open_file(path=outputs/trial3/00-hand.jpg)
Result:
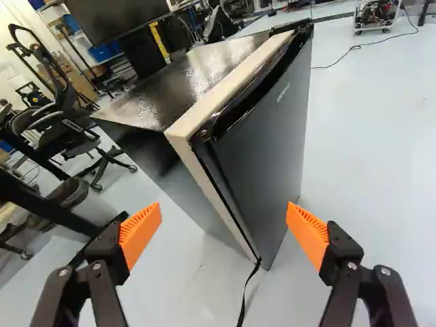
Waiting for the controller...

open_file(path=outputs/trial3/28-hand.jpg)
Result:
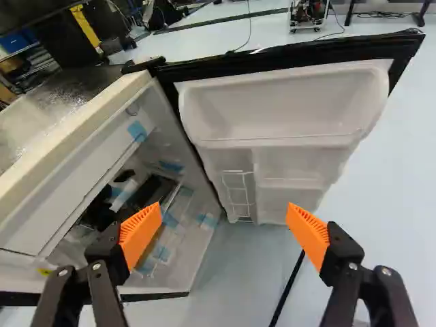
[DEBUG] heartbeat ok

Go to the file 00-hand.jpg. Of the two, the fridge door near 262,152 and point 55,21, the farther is point 55,21.
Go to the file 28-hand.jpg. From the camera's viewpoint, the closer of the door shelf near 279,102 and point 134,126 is the door shelf near 279,102.
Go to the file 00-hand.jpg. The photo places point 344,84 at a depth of 1.56 meters.
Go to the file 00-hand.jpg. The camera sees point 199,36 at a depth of 4.99 meters.
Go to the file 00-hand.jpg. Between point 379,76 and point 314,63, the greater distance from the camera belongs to point 314,63.
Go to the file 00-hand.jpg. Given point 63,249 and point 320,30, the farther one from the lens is point 320,30.
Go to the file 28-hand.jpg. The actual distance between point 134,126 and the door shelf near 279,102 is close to 0.36 meters.
